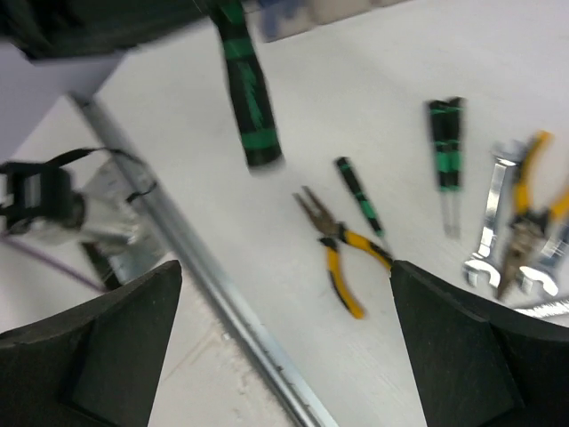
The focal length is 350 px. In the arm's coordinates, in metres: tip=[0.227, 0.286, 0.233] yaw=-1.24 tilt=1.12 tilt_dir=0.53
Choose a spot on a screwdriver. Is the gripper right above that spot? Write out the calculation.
Screwdriver: at (344, 166)
Going straight down, the gripper lands at: (373, 288)
Gap right in the picture ≈ -0.020 m
Gap up in the picture ≈ 0.135 m
Picture right, in the arm's axes = (cos(yaw), sin(yaw)) = (cos(-1.24), sin(-1.24)) = (0.325, -0.946)
Picture up, in the arm's axes = (-sin(yaw), cos(yaw)) = (0.946, 0.325)
Move = gap right × picture right + gap up × picture up = -0.020 × (0.325, -0.946) + 0.135 × (0.946, 0.325) = (0.121, 0.063) m
Target = tip + move = (0.227, 0.286) + (0.121, 0.063) = (0.348, 0.349) m
Distance to move = √(0.121² + 0.063²) = 0.136 m
Lined up (within 0.02 m)? 0.136 ≥ 0.02, so no
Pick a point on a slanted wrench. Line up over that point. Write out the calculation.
Slanted wrench: at (481, 262)
Going straight down, the gripper lands at: (373, 288)
Gap right in the picture ≈ 0.105 m
Gap up in the picture ≈ 0.021 m
Picture right, in the arm's axes = (cos(yaw), sin(yaw)) = (cos(-1.24), sin(-1.24)) = (0.325, -0.946)
Picture up, in the arm's axes = (-sin(yaw), cos(yaw)) = (0.946, 0.325)
Move = gap right × picture right + gap up × picture up = 0.105 × (0.325, -0.946) + 0.021 × (0.946, 0.325) = (0.054, -0.093) m
Target = tip + move = (0.227, 0.286) + (0.054, -0.093) = (0.281, 0.193) m
Distance to move = √(0.054² + (-0.093)²) = 0.108 m
Lined up already (within 0.02 m)? 0.108 ≥ 0.02, so no
